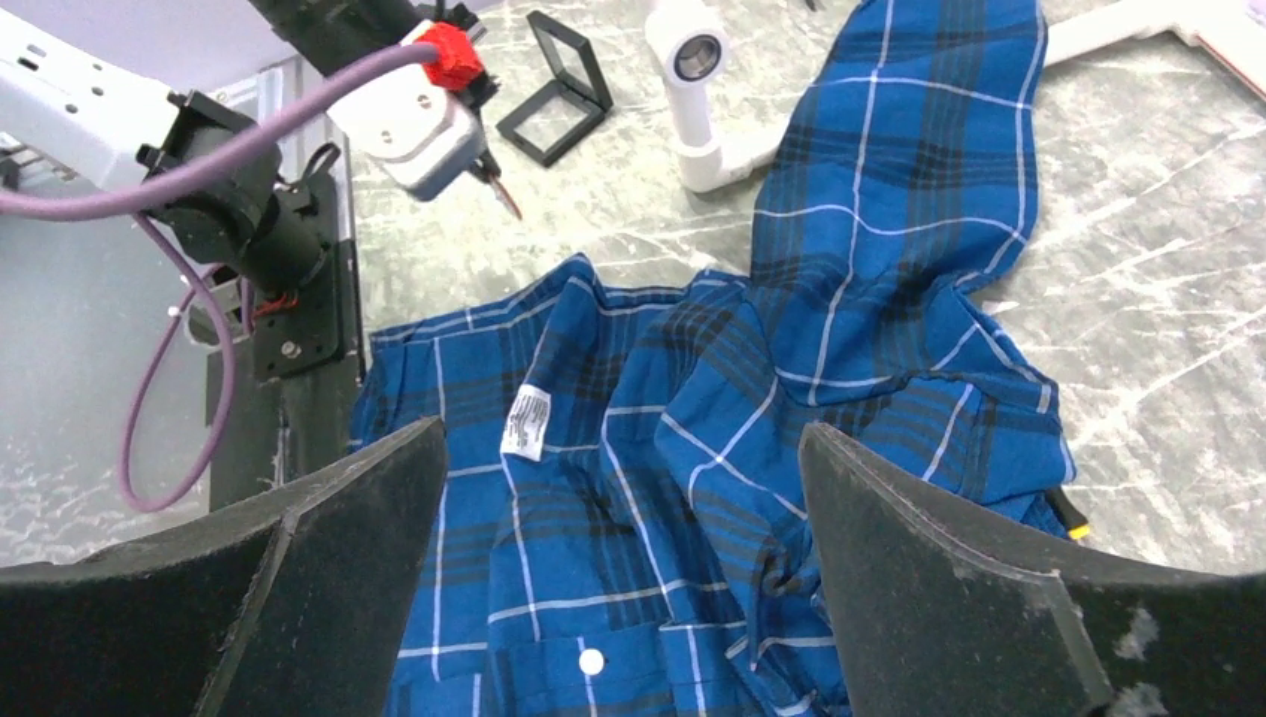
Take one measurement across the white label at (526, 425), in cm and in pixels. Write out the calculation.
Actual size: about 4.2 cm
Edge pixels: (520, 454), (536, 387)
Apparent size = sqrt((536 - 520)^2 + (454 - 387)^2) = 69 px
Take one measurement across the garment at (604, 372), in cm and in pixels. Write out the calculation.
Actual size: about 41.4 cm
Edge pixels: (365, 388), (1014, 347)
Apparent size = sqrt((1014 - 365)^2 + (388 - 347)^2) = 650 px
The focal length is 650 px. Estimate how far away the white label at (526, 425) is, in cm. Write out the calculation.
Distance from the camera = focal length * actual size / apparent size = 650 * 4.2 / 69 = 39.6 cm
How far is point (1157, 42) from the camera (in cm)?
46.9
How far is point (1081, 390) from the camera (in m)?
0.371
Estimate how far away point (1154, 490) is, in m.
0.340
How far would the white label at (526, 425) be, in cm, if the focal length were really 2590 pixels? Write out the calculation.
Distance from the camera = focal length * actual size / apparent size = 2590 * 4.2 / 69 = 157.7 cm
